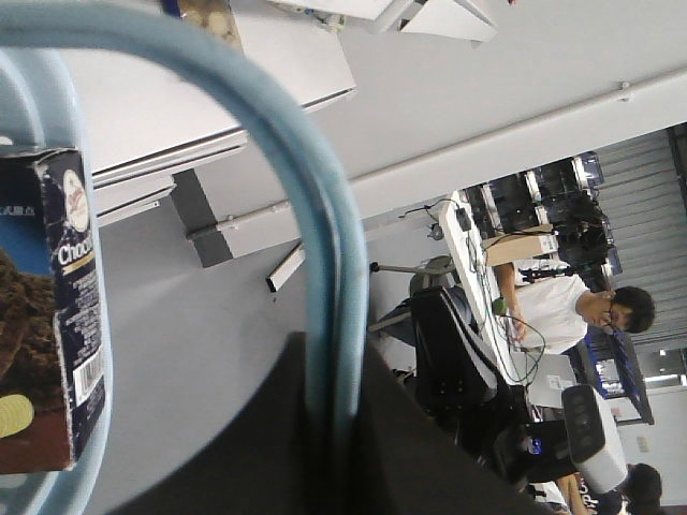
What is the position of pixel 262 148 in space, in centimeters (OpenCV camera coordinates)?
(-1.1, -1.4, 8.6)

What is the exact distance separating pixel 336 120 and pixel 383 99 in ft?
0.421

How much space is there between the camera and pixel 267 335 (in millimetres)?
1932

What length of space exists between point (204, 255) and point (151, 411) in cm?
48.7

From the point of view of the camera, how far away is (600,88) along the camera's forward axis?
1177 millimetres

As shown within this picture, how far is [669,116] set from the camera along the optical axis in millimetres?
1176

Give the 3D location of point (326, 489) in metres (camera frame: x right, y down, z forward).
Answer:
(-0.001, 0.038, 0.079)

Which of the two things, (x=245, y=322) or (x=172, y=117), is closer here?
(x=172, y=117)

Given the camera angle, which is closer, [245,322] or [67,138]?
[67,138]

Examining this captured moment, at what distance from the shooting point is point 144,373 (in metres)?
1.379

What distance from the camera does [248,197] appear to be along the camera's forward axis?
1.532 metres

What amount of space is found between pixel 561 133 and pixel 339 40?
0.554 metres

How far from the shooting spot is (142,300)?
142.9 centimetres

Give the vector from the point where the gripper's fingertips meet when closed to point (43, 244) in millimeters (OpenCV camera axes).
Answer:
(-107, -27, 78)

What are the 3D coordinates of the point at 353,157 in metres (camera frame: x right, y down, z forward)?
(0.056, -0.202, 1.359)

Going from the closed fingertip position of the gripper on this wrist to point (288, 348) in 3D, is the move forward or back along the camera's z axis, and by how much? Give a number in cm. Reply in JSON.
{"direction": "back", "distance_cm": 2.2}

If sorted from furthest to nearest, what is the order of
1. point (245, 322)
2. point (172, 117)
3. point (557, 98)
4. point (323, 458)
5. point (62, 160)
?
point (245, 322)
point (557, 98)
point (172, 117)
point (62, 160)
point (323, 458)

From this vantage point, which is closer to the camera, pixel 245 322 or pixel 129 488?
pixel 129 488

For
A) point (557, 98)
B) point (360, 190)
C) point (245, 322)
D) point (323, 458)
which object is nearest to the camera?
point (323, 458)

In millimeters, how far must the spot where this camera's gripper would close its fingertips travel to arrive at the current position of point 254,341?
1785

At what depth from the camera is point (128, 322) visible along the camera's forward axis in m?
1.370

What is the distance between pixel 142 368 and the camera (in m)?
1.375

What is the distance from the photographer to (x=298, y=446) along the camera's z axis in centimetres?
7.0

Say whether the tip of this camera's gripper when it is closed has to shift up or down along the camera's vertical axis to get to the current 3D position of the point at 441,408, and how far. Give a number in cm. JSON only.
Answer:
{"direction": "down", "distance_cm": 8.6}

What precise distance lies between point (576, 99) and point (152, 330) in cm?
119.7

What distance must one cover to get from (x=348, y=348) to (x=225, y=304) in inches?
66.99

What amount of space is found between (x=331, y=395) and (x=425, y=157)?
1.279m
